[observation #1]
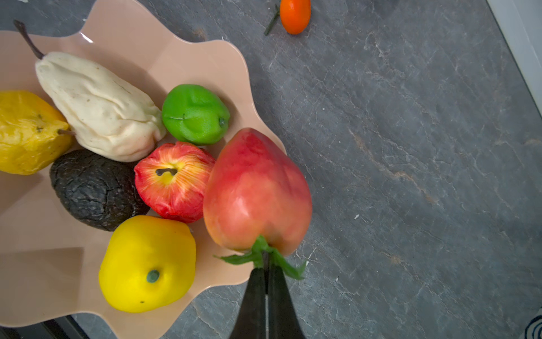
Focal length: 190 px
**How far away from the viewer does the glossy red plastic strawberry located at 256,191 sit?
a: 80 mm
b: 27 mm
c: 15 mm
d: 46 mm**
a

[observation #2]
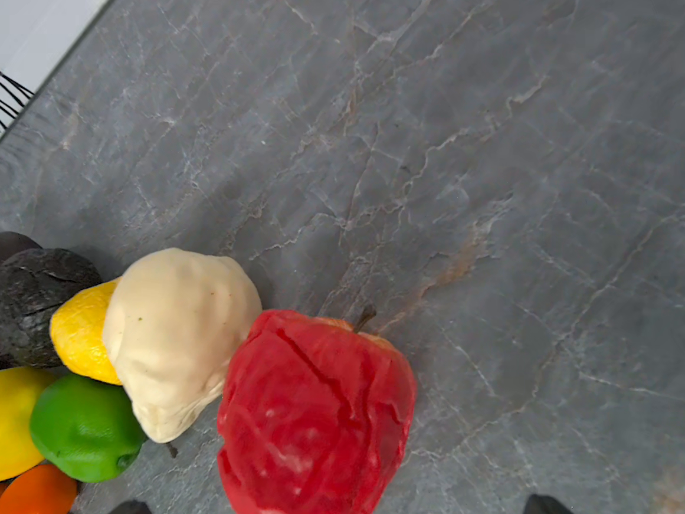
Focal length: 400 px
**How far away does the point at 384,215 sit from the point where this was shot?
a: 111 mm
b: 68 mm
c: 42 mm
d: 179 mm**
d

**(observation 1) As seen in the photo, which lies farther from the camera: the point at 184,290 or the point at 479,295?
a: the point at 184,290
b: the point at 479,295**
b

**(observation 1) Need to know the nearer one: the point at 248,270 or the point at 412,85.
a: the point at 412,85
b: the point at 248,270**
b

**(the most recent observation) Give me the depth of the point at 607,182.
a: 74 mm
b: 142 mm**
b

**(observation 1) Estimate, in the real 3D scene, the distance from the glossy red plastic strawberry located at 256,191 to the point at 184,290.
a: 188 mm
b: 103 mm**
b

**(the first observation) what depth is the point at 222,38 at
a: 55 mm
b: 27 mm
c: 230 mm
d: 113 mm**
c

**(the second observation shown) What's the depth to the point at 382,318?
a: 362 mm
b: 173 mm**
b

